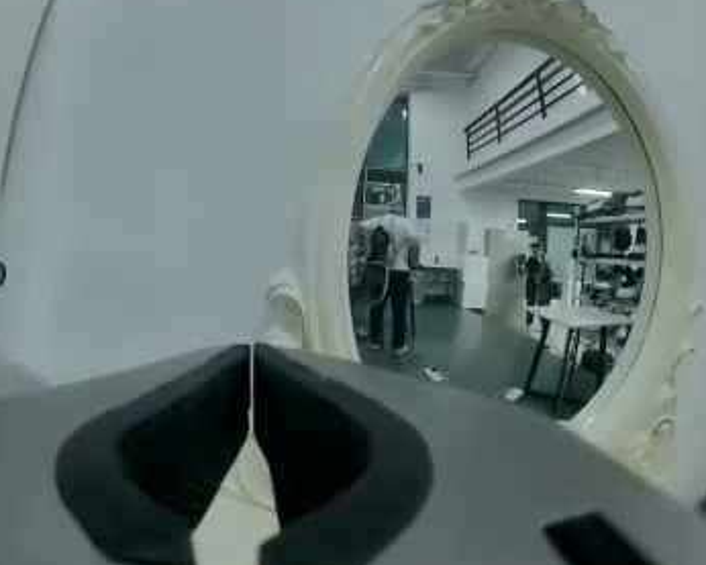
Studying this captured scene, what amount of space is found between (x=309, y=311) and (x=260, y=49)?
0.406 m

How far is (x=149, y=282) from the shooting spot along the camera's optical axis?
1.426ft

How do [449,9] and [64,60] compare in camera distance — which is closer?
[449,9]

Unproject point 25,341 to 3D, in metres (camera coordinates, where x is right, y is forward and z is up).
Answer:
(-0.702, 0.459, -0.195)

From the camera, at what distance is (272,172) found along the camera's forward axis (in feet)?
1.344

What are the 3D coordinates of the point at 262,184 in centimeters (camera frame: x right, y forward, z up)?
(-12.7, 41.2, 13.9)

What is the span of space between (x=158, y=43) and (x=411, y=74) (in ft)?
1.532

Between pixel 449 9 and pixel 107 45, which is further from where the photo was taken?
pixel 107 45

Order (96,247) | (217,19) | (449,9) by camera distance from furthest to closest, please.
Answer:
(96,247) > (217,19) > (449,9)

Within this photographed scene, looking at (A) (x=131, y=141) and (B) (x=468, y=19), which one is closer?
(B) (x=468, y=19)

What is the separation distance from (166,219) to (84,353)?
33.1 cm

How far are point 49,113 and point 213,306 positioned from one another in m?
0.599

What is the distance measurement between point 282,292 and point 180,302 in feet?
0.694

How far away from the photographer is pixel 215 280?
0.433 meters

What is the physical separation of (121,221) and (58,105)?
14.25 inches

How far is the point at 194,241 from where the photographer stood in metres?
0.425

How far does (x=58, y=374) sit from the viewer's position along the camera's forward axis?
46.5 cm

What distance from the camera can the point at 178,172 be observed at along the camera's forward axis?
0.409m

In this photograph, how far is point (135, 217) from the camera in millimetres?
420

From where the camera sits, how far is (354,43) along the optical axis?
380 mm

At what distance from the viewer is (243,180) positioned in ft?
1.350

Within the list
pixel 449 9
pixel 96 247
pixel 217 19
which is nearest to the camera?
pixel 449 9

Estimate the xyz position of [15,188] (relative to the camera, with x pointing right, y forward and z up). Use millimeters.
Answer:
(-772, 413, 171)
